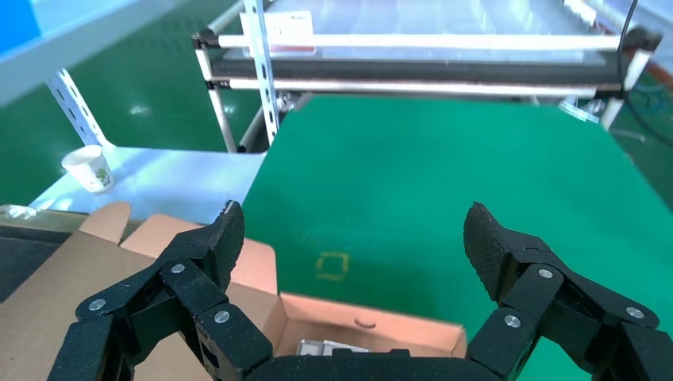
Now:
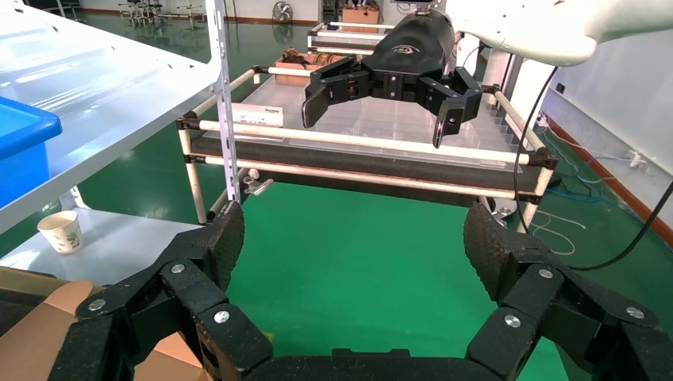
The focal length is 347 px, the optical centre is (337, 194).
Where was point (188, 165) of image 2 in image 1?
[211, 92]
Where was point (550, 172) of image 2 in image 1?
[647, 56]
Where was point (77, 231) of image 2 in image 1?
[105, 167]
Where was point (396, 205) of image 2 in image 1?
[462, 107]
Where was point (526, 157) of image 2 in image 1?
[615, 40]
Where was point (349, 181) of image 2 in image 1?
[395, 93]
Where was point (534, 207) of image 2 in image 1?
[619, 104]
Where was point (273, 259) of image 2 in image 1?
[331, 174]
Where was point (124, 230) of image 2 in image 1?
[154, 165]
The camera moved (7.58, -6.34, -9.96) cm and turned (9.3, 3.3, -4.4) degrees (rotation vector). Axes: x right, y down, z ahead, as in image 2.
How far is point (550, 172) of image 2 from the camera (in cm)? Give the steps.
In image 1: (647, 56)
Lens distortion: small
Corrected for the turn = (647, 56) rotated by (-9.3, -3.3, 4.4) degrees = (608, 143)
Disparity in x = 608 - 550 = 58 px
Pixels from centre = 608 - 337 = 271 px
Depth = (focal length * move right - pixels from centre * move ahead) / disparity = (347 * 7.58 - 271 * (-9.96)) / 58 = (2630.26 - (-2699.16)) / 58 = 5329.42 / 58 = 91.9 cm
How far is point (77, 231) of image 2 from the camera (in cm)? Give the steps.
In image 1: (105, 167)
Lens distortion: small
Corrected for the turn = (105, 167) rotated by (-9.3, -3.3, 4.4) degrees = (77, 204)
Disparity in y = 204 - 231 = -27 px
Pixels from centre = 204 - 194 = 10 px
Depth = (focal length * move down - pixels from centre * move ahead) / disparity = (347 * (-6.34) - 10 * (-9.96)) / (-27) = (-2199.98 - (-99.6)) / (-27) = -2100.38 / (-27) = 77.8 cm
